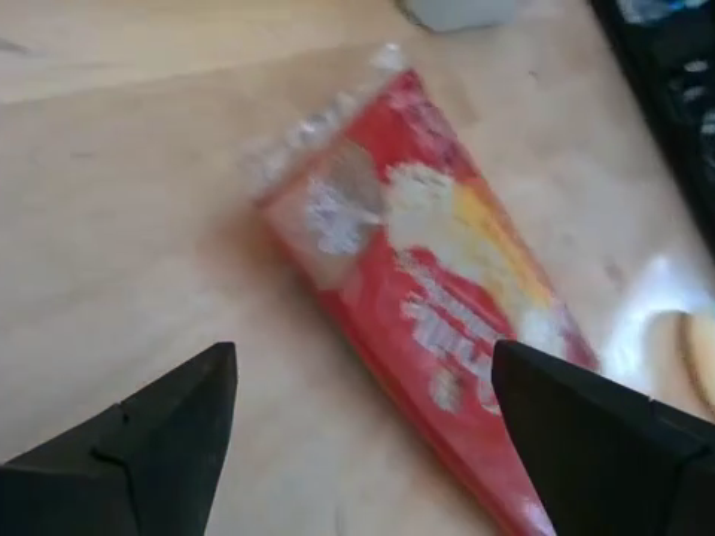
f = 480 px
Depth check: which is nearer the camera, the point at (x=139, y=469) or the point at (x=511, y=514)? Answer: point at (x=139, y=469)
the depth at the point at (x=204, y=219) (cm)? Answer: 12.8
How far are the red snack packet seen at (x=435, y=283) and the point at (x=519, y=466) from each other (cm)? Answer: 6.2
What's the depth to the red snack packet seen at (x=435, y=283) (cm)? Answer: 14.6
More than 50cm between the camera and the point at (x=516, y=84)? Return a boolean. Answer: False
distance camera the point at (x=407, y=131)
[cm] Answer: 15.5
For this photo, is the point at (x=519, y=466) or the point at (x=20, y=203) closer to the camera? Answer: point at (x=20, y=203)
Judging from the image, how far is the point at (x=516, y=84) from the point at (x=511, y=514) (cm)? Answer: 23.4
